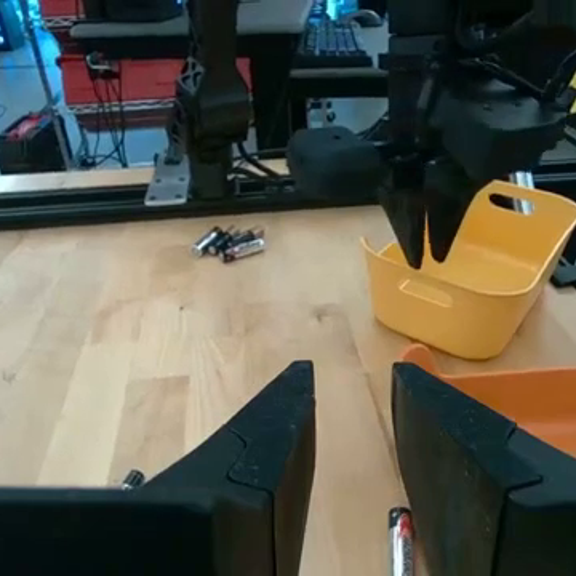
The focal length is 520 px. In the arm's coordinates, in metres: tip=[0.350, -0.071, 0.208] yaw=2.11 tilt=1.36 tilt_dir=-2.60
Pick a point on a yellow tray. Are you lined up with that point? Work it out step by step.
Yellow tray: pixel (458, 303)
Where the gripper would land if lowered straight down: below the picture
Gap right in the picture ~ 0.094 m
Gap up in the picture ~ 0.245 m
Picture right, in the arm's axes = (cos(yaw), sin(yaw)) = (cos(2.11), sin(2.11)) = (-0.513, 0.858)
Picture up, in the arm's axes = (-sin(yaw), cos(yaw)) = (-0.858, -0.513)
Move = gap right * picture right + gap up * picture up = 0.094 * (-0.513, 0.858) + 0.245 * (-0.858, -0.513) = (-0.258, -0.045) m
New position = tip + move = (0.350, -0.071) + (-0.258, -0.045) = (0.092, -0.116) m
Length of the move = sqrt((-0.258)**2 + (-0.045)**2) = 0.262 m
Lined up (within 0.02 m)? 0.262 >= 0.02, so no
